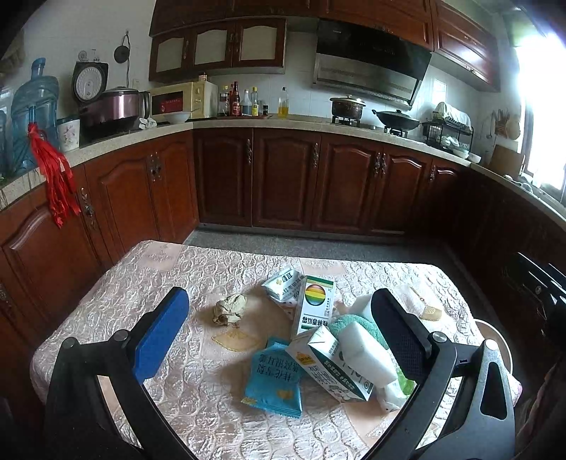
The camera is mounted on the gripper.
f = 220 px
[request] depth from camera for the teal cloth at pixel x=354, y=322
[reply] ~235 mm
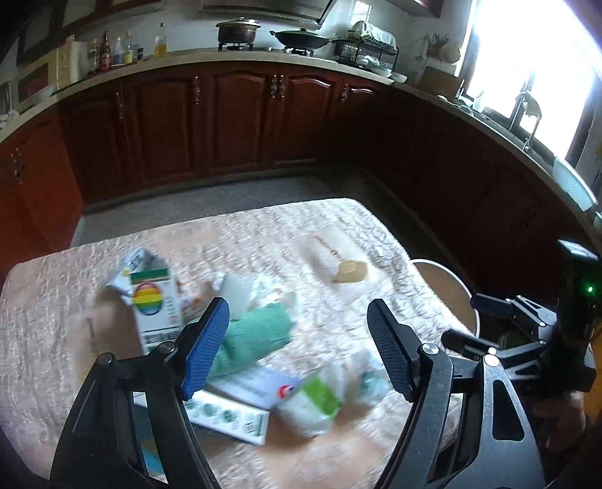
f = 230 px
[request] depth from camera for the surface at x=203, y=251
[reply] ~325 mm
